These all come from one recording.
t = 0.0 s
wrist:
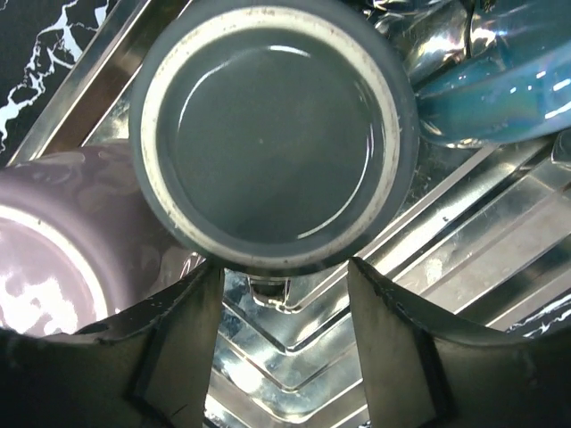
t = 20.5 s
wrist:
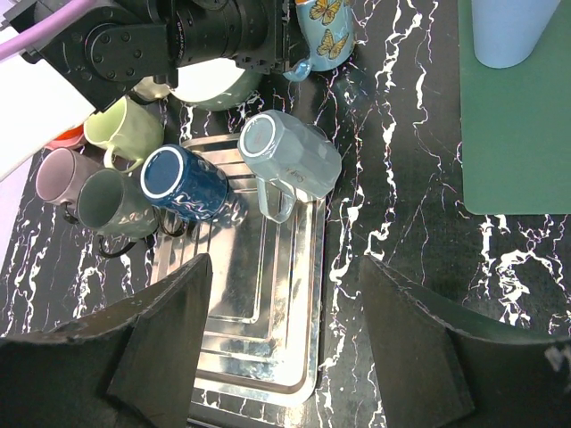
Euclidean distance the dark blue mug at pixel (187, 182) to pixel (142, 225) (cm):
13
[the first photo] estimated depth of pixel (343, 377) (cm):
23
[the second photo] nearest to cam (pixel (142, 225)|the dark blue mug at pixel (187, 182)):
dark blue mug at pixel (187, 182)
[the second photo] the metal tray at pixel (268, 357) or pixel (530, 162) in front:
pixel (530, 162)
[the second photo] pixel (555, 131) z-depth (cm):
36
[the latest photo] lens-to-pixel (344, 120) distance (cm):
46
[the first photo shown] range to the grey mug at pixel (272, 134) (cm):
9
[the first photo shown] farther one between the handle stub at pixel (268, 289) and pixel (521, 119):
handle stub at pixel (268, 289)
